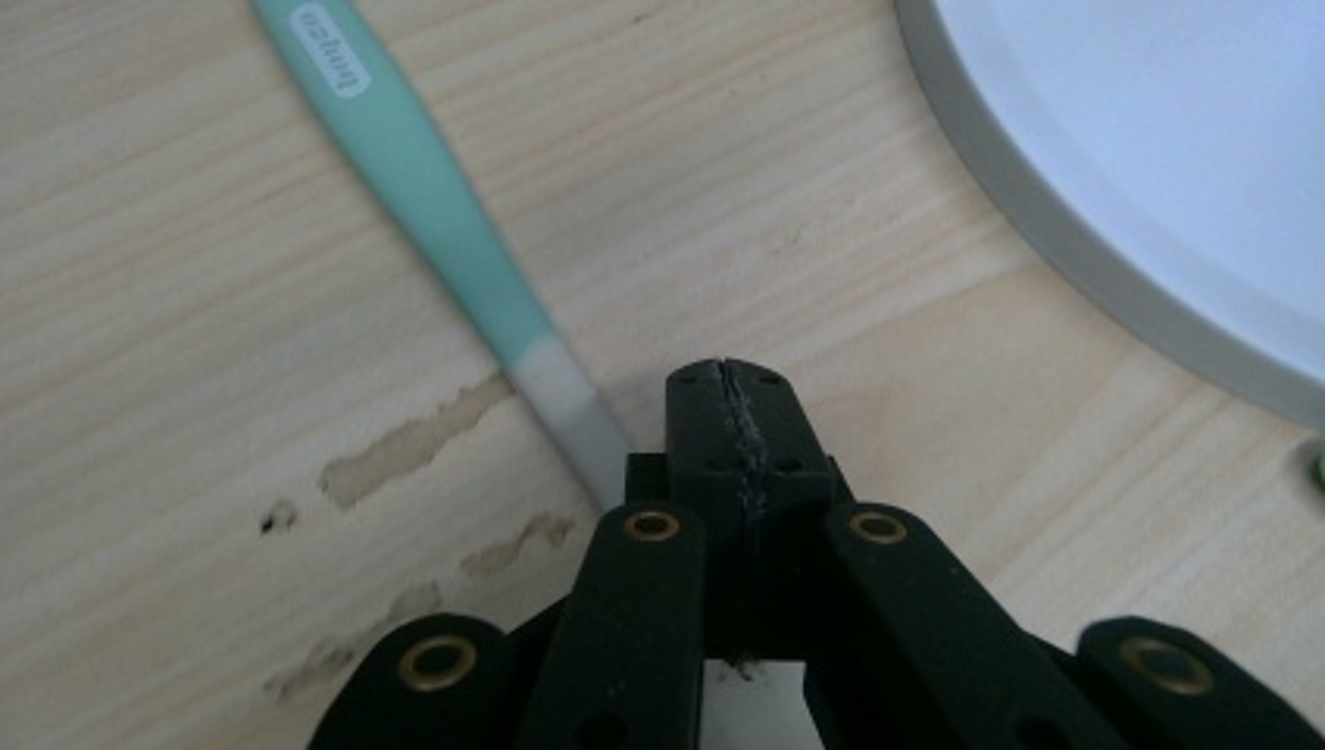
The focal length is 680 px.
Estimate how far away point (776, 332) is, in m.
0.12
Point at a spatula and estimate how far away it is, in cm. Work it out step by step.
Pixel: (423, 173)
Opposite edges: (425, 258), (488, 219)
Size in pixels = √((488 − 425)² + (258 − 219)²) = 74 px
Real size ≈ 1.4 cm
Distance = focal length × real size ÷ size in pixels = 680 × 1.4 ÷ 74 = 12.9 cm
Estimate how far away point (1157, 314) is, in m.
0.12
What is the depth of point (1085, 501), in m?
0.11
